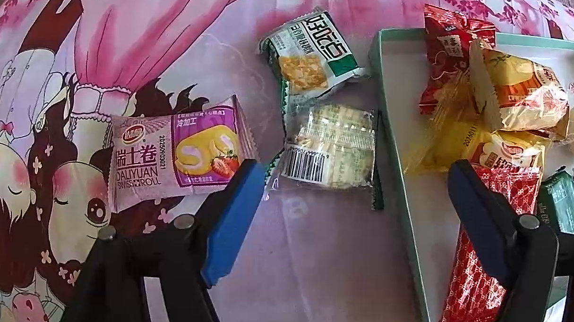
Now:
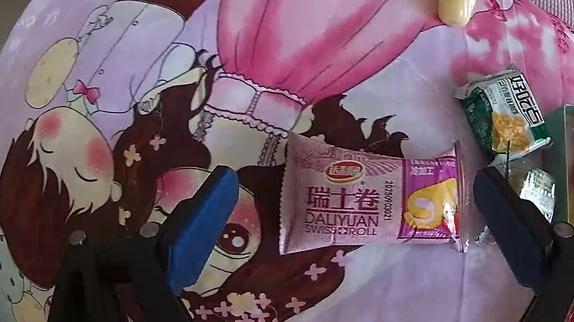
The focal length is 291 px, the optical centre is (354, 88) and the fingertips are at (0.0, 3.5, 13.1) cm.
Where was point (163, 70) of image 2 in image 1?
[45, 96]
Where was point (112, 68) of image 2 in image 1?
[17, 105]
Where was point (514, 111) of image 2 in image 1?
[308, 50]
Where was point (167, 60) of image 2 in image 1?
[47, 87]
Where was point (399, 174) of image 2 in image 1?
[169, 128]
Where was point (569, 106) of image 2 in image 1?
[386, 31]
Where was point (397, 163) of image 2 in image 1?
[167, 120]
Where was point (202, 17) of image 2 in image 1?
[65, 47]
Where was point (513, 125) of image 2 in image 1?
[305, 64]
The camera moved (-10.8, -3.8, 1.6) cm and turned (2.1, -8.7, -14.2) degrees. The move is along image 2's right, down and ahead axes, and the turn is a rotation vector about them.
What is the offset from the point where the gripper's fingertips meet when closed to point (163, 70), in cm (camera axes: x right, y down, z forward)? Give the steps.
In image 1: (45, 96)
Lens distortion: too large to triangulate
Depth by eye ≈ 16.1 cm
Right of the camera ≈ -12.5 cm
Down from the camera ≈ -1.1 cm
Offset = (right, down, depth) - fingertips = (-12.5, -1.1, 16.1) - (0.0, 3.5, 13.1) = (-12.5, -4.6, 3.0) cm
Is that point where the fingertips would close? no
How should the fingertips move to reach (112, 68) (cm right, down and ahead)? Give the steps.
In image 1: (17, 105)
Lens distortion: too large to triangulate
Depth by eye ≈ 14.9 cm
Right of the camera ≈ -16.7 cm
Down from the camera ≈ -1.4 cm
Offset = (right, down, depth) - fingertips = (-16.7, -1.4, 14.9) - (0.0, 3.5, 13.1) = (-16.7, -4.9, 1.8) cm
Is that point where the fingertips would close? no
